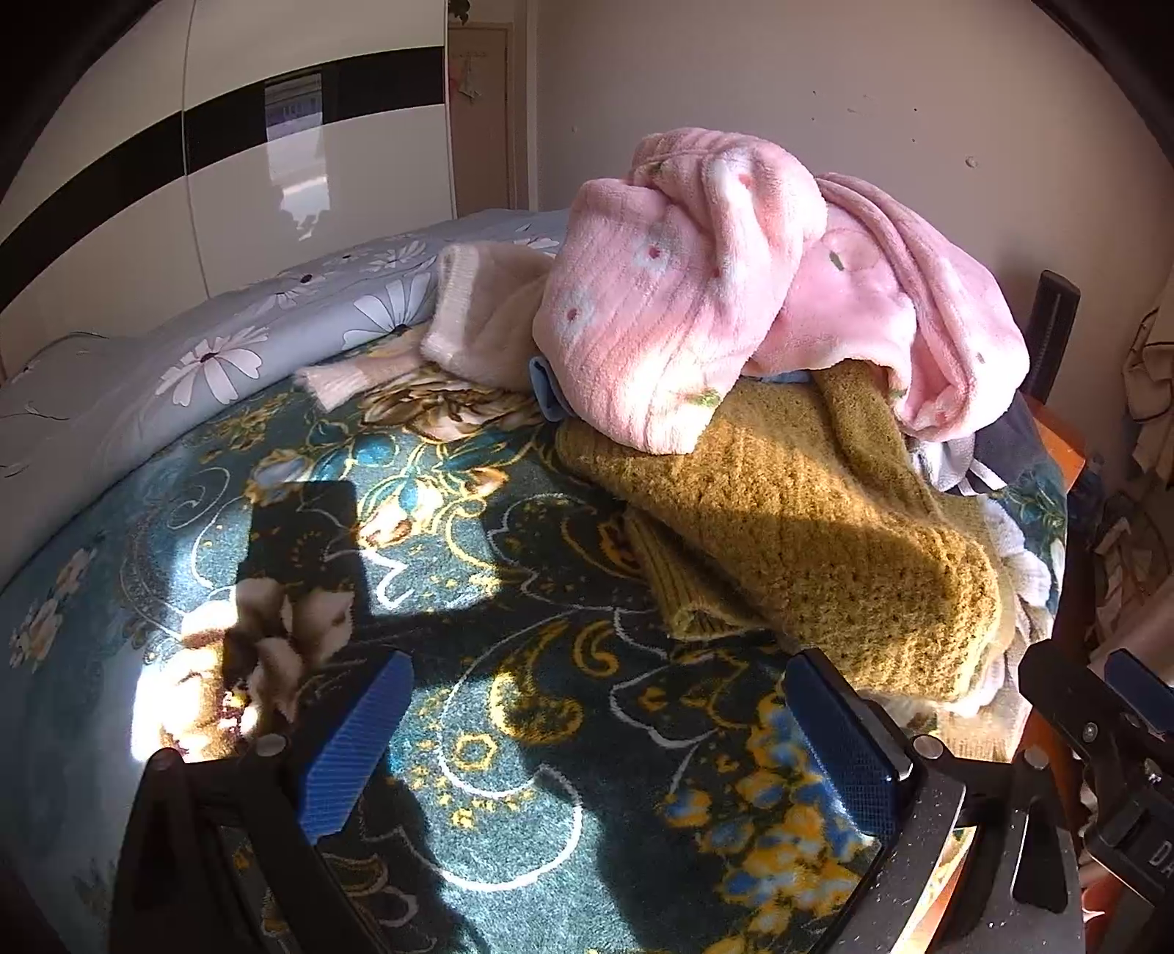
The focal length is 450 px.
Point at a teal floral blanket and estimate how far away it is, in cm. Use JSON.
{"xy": [585, 783], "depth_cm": 15.3}
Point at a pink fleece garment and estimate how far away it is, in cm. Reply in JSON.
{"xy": [679, 260], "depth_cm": 20.4}
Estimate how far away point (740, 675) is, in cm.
18.4
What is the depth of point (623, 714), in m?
0.174
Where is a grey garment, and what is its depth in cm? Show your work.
Location: (544, 369)
Opposite edges: (530, 359), (563, 420)
Apparent size = sqrt((563 - 530)**2 + (420 - 359)**2) = 69 px
Real size ~ 4.5 cm
Distance from the camera = focal length * real size / apparent size = 450 * 4.5 / 69 = 29.3 cm
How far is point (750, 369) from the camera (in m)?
0.233
